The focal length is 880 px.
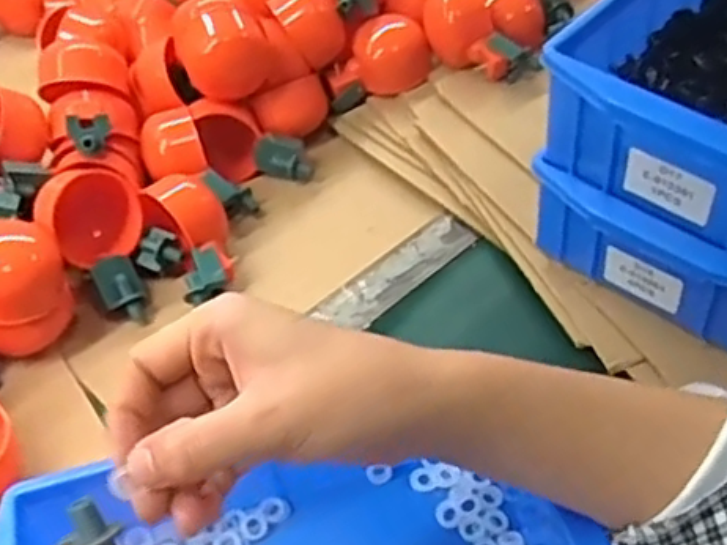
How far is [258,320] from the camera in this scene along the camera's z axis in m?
0.318

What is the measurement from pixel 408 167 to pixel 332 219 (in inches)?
2.77

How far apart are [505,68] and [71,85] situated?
0.318 m

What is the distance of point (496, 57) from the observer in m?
0.677

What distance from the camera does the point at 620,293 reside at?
532 millimetres

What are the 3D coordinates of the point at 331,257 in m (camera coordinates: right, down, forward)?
(-0.021, -0.010, 0.625)

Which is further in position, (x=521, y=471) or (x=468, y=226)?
(x=468, y=226)

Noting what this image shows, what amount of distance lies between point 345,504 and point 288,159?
0.295m

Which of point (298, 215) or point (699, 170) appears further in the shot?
point (298, 215)

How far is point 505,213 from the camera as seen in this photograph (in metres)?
0.602

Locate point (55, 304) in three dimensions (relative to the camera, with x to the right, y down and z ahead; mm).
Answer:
(-187, 21, 567)

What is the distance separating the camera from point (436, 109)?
0.687m

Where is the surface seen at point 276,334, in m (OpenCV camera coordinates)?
(-0.030, 0.023, 0.317)

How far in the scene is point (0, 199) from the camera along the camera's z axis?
1.964ft

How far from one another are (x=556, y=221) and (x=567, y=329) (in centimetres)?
6.8

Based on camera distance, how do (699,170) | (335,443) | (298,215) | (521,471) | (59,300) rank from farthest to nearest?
(298,215) > (59,300) > (699,170) > (521,471) > (335,443)

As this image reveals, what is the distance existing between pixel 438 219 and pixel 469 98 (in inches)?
4.54

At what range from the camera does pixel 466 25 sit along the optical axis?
68.8 centimetres

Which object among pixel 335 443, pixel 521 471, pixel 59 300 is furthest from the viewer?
pixel 59 300

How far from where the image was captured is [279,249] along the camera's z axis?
639 millimetres

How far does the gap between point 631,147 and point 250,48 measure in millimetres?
307

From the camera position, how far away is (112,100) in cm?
67.4
